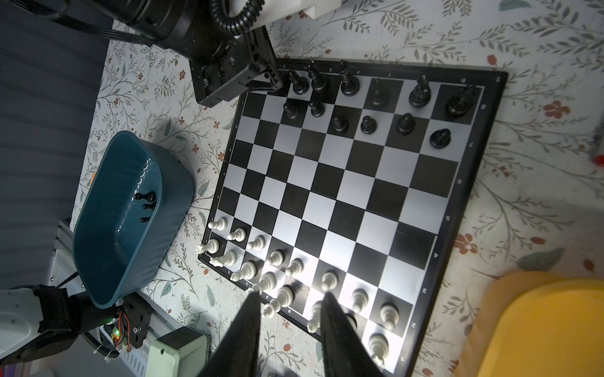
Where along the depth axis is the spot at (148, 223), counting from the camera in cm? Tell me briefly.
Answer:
Roughly 28.6 cm.
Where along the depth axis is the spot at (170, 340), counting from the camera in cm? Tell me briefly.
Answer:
Roughly 28.4 cm.
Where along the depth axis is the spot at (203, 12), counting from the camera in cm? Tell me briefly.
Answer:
Roughly 14.6 cm.
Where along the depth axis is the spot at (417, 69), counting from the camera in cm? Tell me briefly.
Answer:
Roughly 20.7 cm.
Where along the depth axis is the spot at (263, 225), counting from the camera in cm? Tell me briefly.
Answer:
Roughly 26.8 cm.
